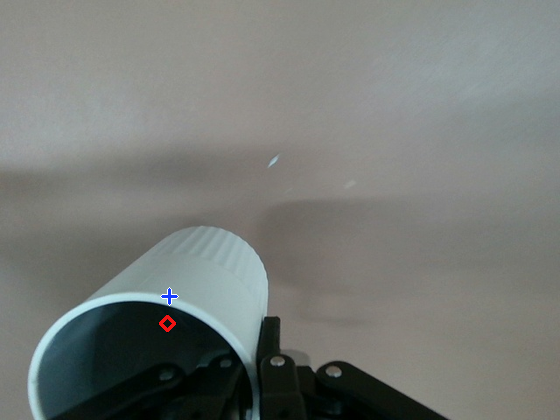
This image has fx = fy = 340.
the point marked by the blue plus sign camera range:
0.119 metres
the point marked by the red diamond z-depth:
0.201 metres
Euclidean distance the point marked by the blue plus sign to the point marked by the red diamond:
0.094 metres
